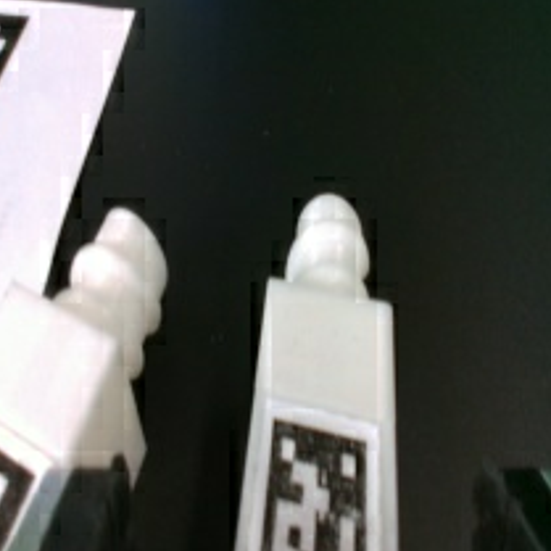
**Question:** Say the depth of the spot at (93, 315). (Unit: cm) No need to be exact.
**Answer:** 10 cm

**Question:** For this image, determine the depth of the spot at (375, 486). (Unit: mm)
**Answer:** 83 mm

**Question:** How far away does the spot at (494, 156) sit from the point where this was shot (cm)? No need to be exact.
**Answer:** 17 cm

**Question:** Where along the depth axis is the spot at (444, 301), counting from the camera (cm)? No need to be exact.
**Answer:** 14 cm

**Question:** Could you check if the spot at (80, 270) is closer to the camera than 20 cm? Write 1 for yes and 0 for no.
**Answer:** 1

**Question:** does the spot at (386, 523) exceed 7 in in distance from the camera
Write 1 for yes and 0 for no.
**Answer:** 0

